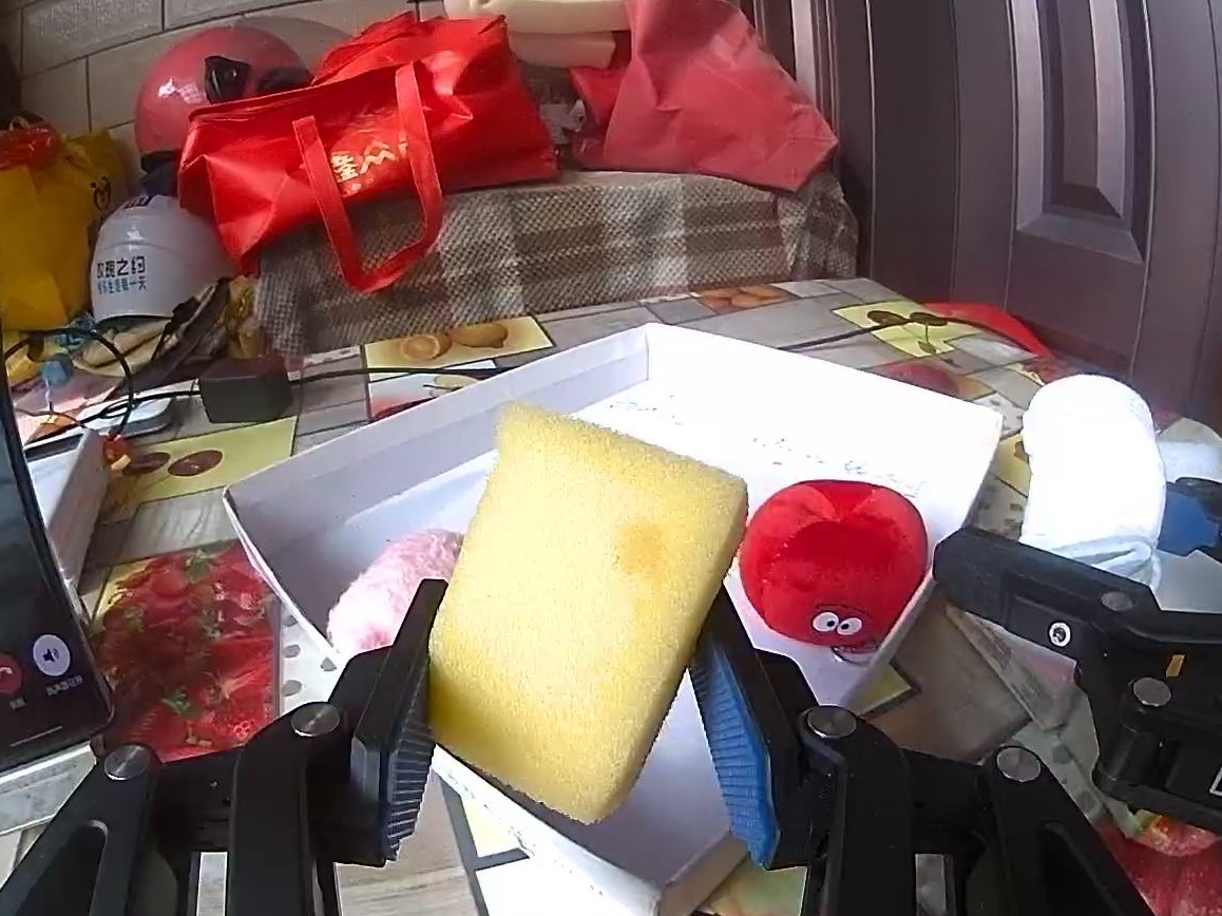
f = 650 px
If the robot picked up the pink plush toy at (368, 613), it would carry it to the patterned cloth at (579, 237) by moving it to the right in the frame.
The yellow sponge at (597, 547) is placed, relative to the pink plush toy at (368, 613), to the right in this shot.
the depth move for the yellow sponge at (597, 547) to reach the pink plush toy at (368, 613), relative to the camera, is farther
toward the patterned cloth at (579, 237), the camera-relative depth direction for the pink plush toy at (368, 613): farther
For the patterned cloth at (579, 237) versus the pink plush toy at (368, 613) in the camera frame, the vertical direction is up.
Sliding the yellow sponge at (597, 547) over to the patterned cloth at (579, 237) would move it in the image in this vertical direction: up.
